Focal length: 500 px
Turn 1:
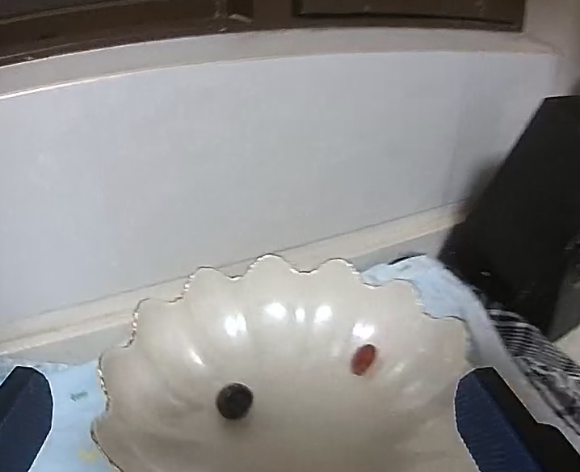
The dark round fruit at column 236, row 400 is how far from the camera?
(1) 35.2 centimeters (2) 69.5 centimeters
(1) 35.2 centimeters
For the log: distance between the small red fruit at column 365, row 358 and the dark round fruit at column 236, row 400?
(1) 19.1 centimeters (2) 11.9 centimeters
(2) 11.9 centimeters
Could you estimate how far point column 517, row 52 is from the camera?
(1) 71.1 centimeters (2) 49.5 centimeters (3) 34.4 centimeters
(2) 49.5 centimeters
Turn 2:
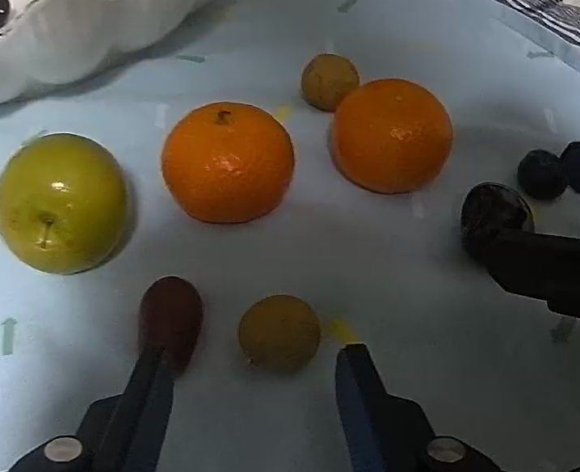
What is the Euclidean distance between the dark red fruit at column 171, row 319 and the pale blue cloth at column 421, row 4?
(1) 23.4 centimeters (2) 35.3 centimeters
(1) 23.4 centimeters
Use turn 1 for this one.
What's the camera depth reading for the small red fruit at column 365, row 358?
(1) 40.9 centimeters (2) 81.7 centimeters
(1) 40.9 centimeters
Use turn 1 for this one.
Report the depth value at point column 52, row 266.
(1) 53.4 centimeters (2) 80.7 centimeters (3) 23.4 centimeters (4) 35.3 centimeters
(4) 35.3 centimeters
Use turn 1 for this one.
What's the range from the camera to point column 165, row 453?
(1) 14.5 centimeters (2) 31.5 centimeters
(2) 31.5 centimeters
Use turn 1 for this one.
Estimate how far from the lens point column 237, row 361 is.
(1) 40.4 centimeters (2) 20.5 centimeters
(1) 40.4 centimeters
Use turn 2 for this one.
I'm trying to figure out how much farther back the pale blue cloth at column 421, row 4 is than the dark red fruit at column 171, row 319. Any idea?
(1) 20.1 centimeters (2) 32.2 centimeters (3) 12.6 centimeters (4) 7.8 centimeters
(3) 12.6 centimeters
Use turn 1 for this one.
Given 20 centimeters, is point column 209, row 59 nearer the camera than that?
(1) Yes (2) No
(2) No
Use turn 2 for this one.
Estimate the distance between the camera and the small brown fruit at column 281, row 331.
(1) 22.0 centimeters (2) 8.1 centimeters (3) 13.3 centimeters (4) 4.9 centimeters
(3) 13.3 centimeters
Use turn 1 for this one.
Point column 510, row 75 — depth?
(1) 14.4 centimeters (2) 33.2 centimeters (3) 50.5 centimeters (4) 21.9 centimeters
(3) 50.5 centimeters
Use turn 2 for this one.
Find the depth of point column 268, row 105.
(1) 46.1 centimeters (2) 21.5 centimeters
(2) 21.5 centimeters
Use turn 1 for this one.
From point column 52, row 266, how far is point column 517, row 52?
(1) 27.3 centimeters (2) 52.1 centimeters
(2) 52.1 centimeters
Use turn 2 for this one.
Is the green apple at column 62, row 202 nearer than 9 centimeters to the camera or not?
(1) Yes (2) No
(2) No
